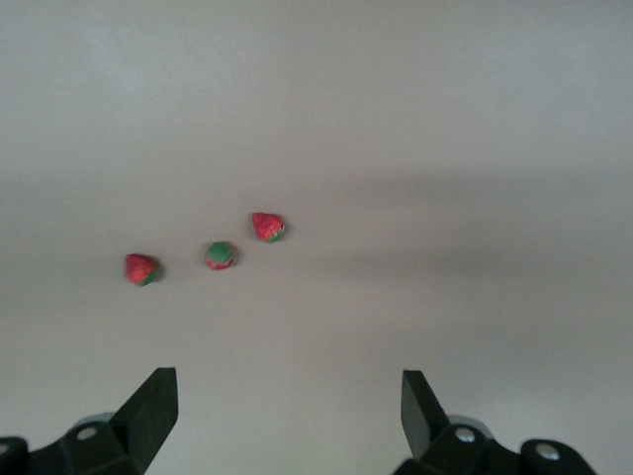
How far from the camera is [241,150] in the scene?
41.8 cm

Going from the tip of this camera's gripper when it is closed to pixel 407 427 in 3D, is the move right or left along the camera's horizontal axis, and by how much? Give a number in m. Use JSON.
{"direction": "right", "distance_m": 0.044}

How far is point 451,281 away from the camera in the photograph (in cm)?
47.2

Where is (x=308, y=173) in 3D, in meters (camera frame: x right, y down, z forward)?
(-0.012, -0.073, 0.427)

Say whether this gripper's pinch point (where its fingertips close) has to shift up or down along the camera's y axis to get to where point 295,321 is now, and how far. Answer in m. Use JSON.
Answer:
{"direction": "down", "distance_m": 0.044}

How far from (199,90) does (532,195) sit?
38.8cm

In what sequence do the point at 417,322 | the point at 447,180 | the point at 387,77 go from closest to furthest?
the point at 387,77 → the point at 447,180 → the point at 417,322

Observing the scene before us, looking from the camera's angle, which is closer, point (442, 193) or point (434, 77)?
point (434, 77)

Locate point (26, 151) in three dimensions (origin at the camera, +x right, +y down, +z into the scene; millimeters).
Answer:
(-316, -94, 409)

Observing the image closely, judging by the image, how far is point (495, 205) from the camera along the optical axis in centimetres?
44.2

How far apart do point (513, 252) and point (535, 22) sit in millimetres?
249

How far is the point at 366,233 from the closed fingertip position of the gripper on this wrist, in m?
0.30

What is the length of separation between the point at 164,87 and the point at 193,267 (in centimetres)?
20.2

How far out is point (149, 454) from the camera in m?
0.13

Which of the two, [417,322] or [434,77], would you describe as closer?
[434,77]

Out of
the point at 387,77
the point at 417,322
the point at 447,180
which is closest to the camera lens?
the point at 387,77

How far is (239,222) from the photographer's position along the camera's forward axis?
1.455ft

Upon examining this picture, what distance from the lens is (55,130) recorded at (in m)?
0.40

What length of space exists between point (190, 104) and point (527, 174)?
379 mm

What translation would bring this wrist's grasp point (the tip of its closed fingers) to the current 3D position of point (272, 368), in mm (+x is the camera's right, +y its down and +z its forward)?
(-51, 111, 341)

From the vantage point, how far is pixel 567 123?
0.41 metres

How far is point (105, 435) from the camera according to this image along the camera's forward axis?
4.19 inches

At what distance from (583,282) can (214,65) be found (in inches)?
19.85

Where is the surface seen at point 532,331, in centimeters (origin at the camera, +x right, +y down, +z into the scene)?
(27.9, 12.0, 49.7)

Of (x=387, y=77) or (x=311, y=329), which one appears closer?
(x=387, y=77)

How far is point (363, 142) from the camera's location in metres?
0.42

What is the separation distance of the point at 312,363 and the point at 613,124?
1.478 ft
